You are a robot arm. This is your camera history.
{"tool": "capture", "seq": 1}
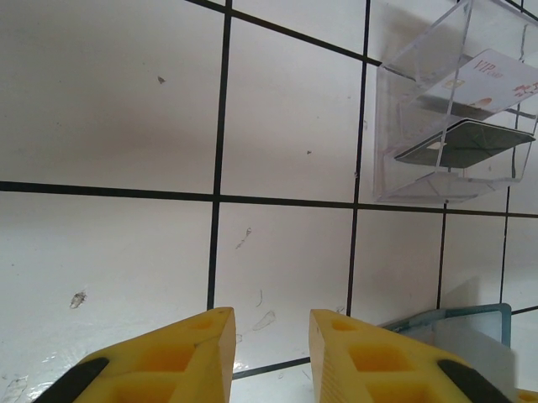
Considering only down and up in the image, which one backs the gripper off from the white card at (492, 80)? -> Down.
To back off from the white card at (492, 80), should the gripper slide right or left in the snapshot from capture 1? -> Left.
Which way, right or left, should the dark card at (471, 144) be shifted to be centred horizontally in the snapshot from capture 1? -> Left.
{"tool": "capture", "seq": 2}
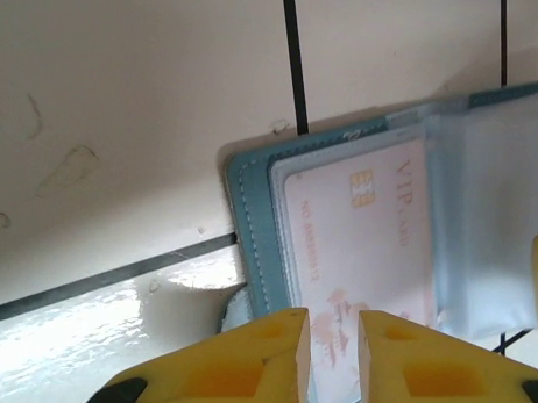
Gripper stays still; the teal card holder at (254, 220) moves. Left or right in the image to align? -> Right.
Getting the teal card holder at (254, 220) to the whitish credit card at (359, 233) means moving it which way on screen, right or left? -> Right.
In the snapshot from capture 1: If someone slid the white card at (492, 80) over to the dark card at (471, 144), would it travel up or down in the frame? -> Down.
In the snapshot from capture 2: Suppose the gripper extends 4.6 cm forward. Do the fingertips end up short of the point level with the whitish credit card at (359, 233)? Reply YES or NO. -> YES.
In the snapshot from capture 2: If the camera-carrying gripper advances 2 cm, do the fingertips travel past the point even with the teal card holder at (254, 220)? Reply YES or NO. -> NO.
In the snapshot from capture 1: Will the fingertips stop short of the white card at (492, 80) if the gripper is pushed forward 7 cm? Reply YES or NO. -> YES.
